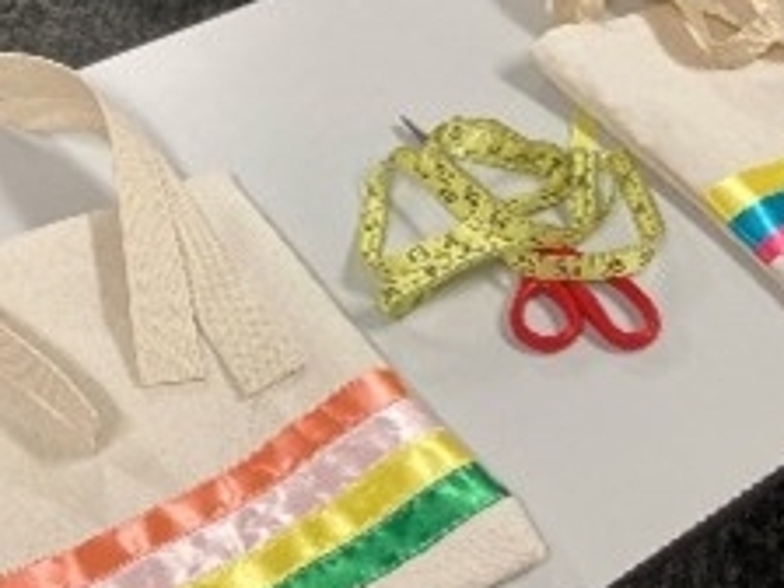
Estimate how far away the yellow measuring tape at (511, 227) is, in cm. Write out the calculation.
Endpoints: (356, 253), (658, 202)
Actual size ≈ 19.3 cm
Apparent size = sqrt((658 - 356)^2 + (253 - 202)^2) = 306 px
Focal length ≈ 1460 px
Distance = focal length * actual size / apparent size = 1460 * 19.3 / 306 = 92.1 cm
